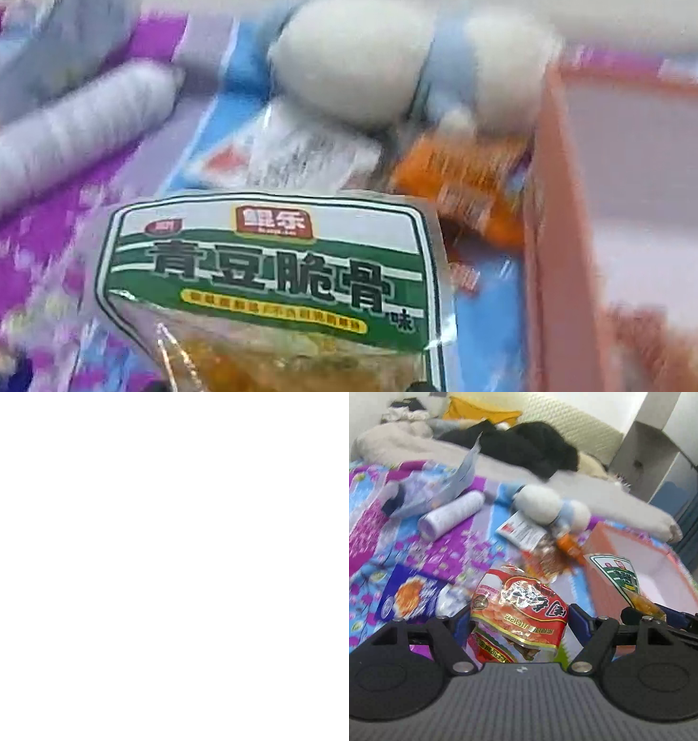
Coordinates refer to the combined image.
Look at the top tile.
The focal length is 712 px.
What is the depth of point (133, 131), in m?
0.568
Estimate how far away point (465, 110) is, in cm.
50.9
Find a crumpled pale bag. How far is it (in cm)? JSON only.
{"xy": [84, 20], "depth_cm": 53.2}
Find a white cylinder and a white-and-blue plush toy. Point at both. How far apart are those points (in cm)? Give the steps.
White cylinder: pixel (61, 135), depth ≈ 51.5 cm
White-and-blue plush toy: pixel (398, 59), depth ≈ 51.4 cm
Difference in the image plane ≈ 25.9 cm
Depth difference = 51.5 − 51.4 = 0.1 cm
Distance = √(difference in the image plane² + depth difference²) = √(25.9² + 0.1²) = 25.9 cm
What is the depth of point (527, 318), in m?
0.391
